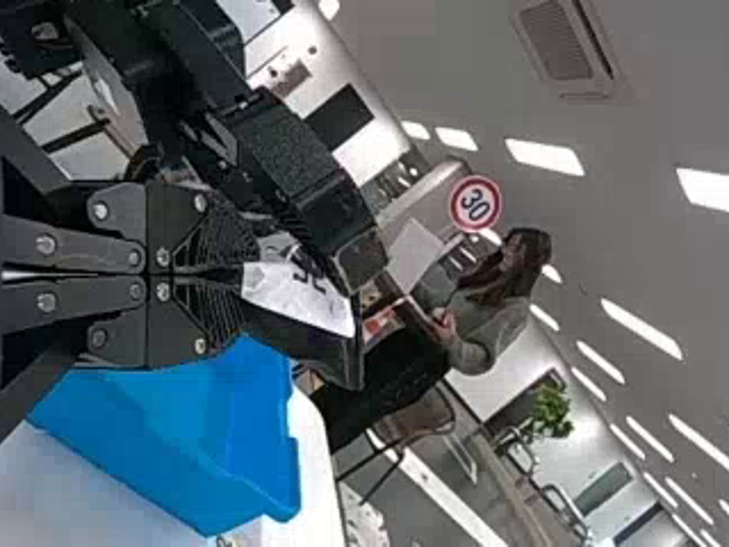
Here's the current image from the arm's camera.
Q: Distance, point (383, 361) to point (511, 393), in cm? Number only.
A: 561.3
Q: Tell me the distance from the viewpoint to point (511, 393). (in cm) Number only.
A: 714.0
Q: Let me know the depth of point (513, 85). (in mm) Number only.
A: 3962
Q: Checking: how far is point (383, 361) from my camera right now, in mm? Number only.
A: 2123
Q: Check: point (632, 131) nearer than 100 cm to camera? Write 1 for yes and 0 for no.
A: 0
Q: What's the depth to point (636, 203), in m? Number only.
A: 3.468
